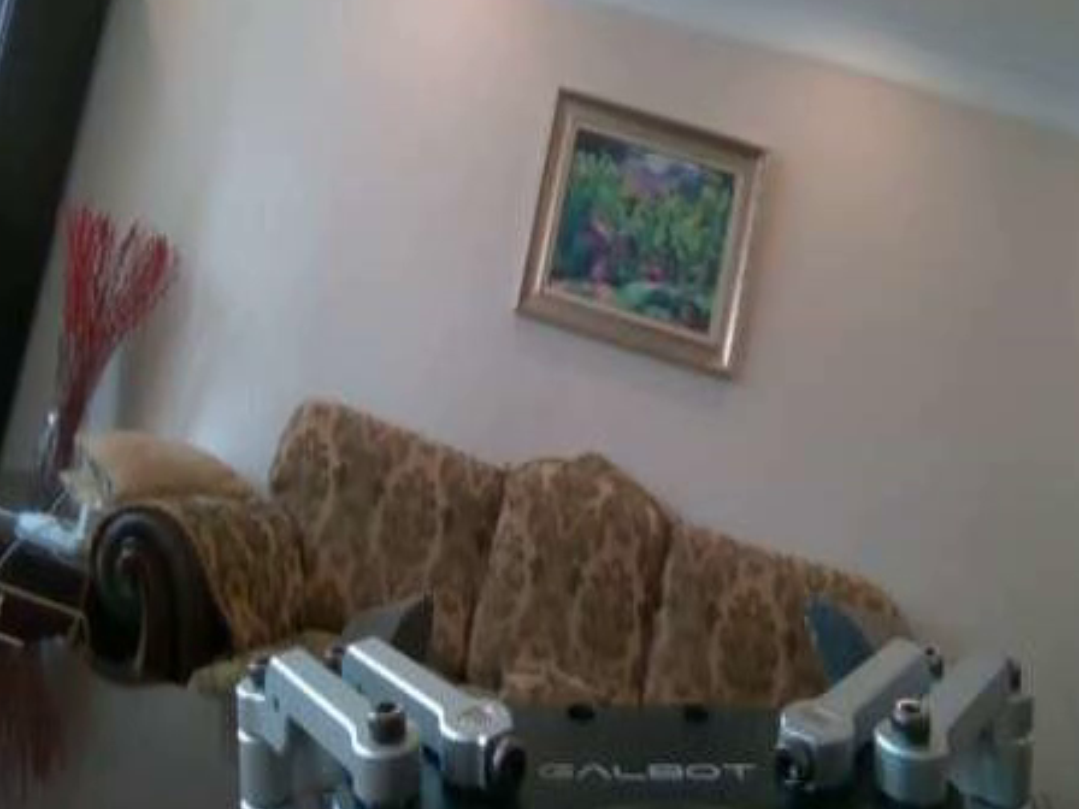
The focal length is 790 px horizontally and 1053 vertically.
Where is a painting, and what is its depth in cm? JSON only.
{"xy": [646, 213], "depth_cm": 289.0}
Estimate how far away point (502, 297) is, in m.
2.899
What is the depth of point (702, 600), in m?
2.435
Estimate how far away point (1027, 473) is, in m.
2.743
